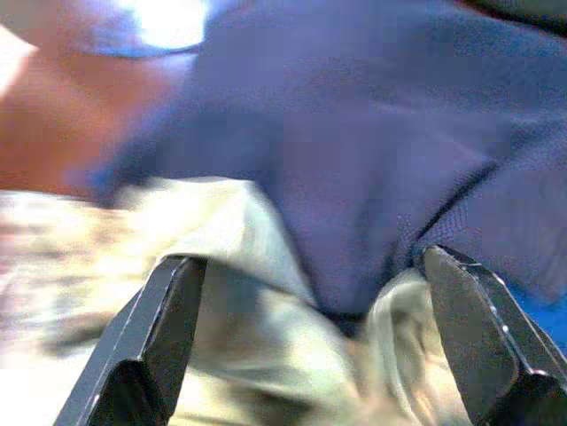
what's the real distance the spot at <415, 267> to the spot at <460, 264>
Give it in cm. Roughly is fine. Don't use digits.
Three centimetres
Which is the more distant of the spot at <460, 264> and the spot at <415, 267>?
The spot at <415, 267>
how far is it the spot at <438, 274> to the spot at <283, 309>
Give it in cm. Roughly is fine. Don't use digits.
Five centimetres
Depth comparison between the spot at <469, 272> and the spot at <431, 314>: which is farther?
The spot at <431, 314>
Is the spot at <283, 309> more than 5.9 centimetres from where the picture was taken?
Yes
